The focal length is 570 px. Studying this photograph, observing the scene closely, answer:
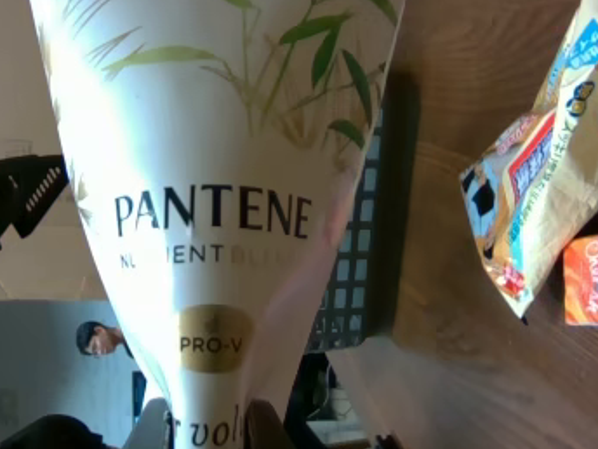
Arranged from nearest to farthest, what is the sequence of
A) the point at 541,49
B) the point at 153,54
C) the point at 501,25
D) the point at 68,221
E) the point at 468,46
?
1. the point at 153,54
2. the point at 541,49
3. the point at 501,25
4. the point at 468,46
5. the point at 68,221

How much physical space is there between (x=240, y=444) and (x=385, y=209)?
24.36 inches

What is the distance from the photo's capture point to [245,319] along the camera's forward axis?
0.272 ft

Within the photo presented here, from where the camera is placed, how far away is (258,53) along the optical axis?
0.085 meters

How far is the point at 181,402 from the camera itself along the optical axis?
79 mm

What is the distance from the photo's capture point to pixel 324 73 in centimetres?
9.0

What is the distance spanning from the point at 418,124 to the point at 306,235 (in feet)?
1.928

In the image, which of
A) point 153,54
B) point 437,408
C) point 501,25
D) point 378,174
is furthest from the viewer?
point 378,174

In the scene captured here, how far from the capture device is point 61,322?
377.9 centimetres

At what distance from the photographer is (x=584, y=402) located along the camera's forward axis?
394mm

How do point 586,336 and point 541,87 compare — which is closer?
point 586,336

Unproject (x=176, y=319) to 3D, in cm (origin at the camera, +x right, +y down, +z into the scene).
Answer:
(-1.8, 1.4, 8.1)

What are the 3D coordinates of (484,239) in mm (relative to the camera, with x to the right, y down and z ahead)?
(131, 11, 433)

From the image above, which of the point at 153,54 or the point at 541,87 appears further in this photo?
the point at 541,87

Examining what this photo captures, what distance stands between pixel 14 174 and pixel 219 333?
373 millimetres

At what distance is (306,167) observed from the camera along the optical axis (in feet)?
0.293

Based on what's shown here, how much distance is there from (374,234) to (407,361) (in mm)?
150

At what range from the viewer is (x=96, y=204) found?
86mm

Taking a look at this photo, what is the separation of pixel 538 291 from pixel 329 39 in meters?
0.353

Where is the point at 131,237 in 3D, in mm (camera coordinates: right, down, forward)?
(-26, 2, 83)

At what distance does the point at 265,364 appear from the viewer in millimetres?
88

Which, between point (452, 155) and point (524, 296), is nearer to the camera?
point (524, 296)
